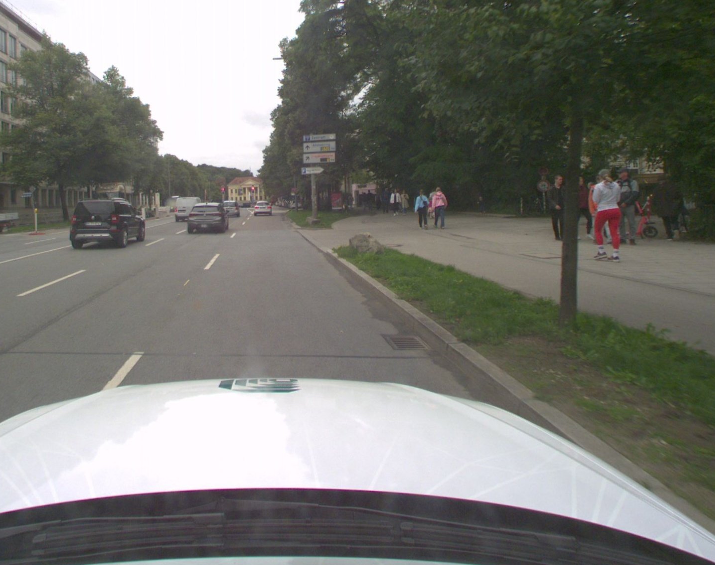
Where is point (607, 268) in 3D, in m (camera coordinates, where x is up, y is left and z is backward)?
(0.34, -4.12, -9.45)

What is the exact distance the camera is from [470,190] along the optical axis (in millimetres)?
31858

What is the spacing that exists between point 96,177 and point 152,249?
32.0 m

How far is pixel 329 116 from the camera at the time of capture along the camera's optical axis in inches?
1383

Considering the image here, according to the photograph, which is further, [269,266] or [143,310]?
[269,266]

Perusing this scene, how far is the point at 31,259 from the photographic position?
11883 mm

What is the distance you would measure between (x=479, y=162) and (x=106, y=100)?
112ft

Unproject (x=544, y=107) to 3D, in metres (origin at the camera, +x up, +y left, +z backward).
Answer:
(1.85, -1.92, -5.41)

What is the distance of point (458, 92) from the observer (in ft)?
17.1

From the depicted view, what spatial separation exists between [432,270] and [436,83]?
4.48 m

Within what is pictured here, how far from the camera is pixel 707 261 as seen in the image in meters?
10.5

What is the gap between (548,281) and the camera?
8.39 meters

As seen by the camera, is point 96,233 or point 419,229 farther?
point 419,229

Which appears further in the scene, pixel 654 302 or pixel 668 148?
pixel 668 148

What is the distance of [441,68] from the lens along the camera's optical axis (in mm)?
5521

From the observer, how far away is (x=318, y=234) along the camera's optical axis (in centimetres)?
2073

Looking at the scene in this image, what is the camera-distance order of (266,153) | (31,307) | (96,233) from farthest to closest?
(266,153)
(96,233)
(31,307)

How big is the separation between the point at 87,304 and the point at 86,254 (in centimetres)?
757

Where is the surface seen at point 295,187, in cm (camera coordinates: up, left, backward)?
(844, 570, -4311)

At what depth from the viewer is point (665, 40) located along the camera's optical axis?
14.8 feet

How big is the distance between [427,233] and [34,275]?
14382mm

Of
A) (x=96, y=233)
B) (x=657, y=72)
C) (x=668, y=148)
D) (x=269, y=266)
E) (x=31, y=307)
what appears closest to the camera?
(x=657, y=72)

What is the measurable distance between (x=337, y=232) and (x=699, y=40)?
17.5 m
